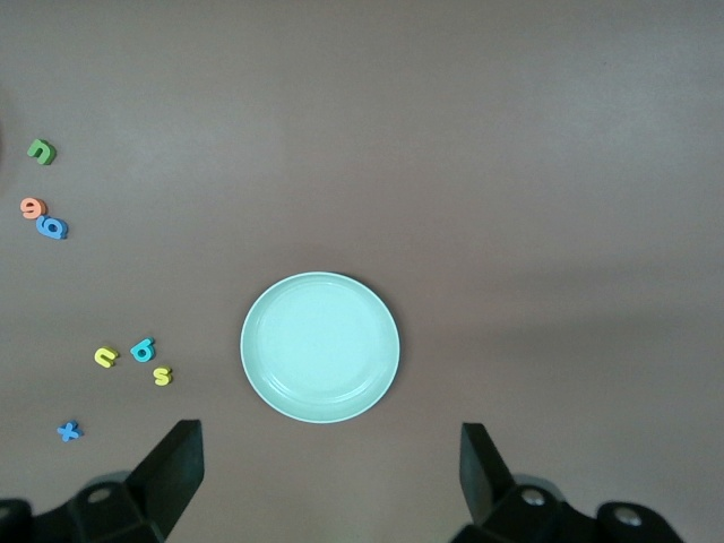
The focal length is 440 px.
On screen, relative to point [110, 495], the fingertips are higher.
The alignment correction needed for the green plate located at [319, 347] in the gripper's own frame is 44 mm to the left and 83 mm down.
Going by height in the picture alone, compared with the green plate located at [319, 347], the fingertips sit lower.
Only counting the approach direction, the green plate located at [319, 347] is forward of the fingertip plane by 396 mm.
